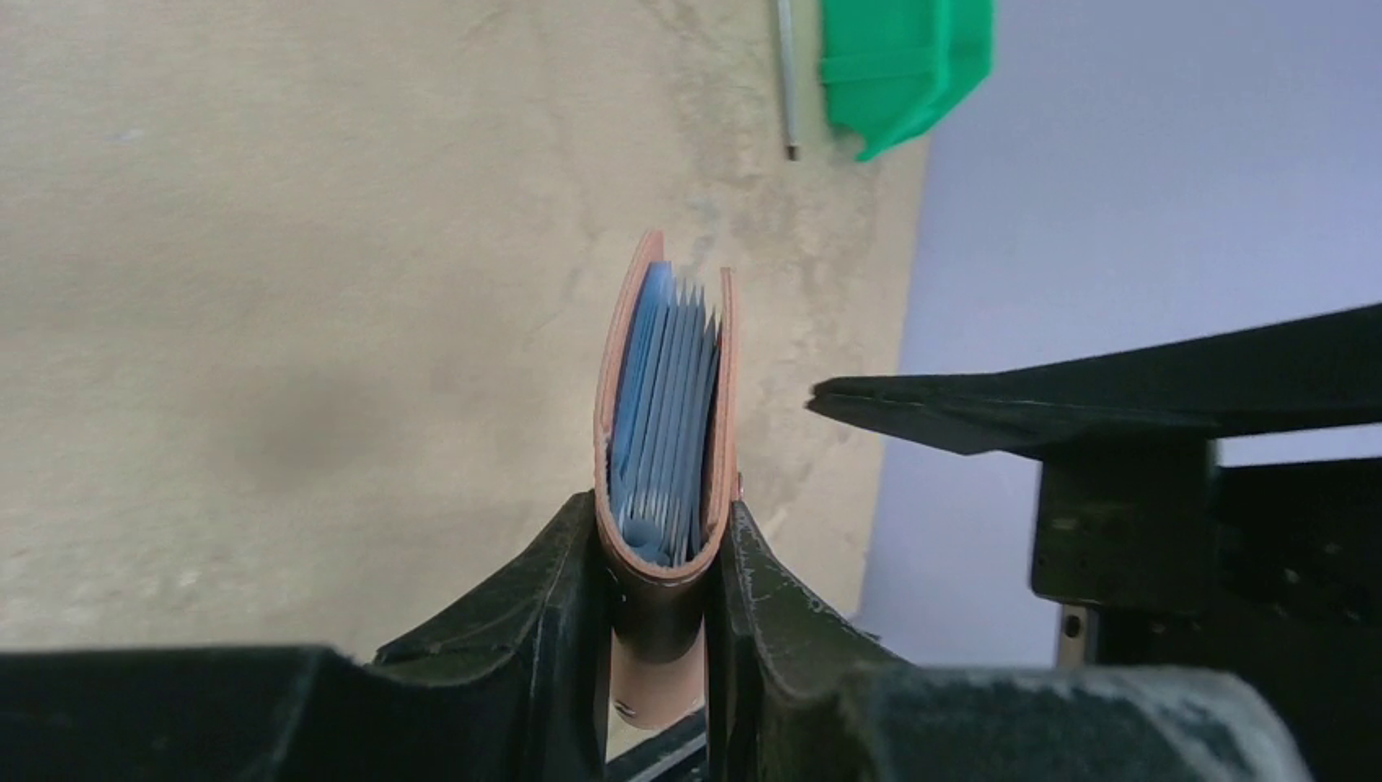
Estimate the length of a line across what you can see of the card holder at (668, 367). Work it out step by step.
Real span ~ 2.3 cm
Edges: (595, 479), (737, 479)
Span in pixels = 737 - 595 = 142 px
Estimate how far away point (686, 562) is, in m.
0.106
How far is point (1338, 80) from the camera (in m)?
0.530
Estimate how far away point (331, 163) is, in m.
0.199
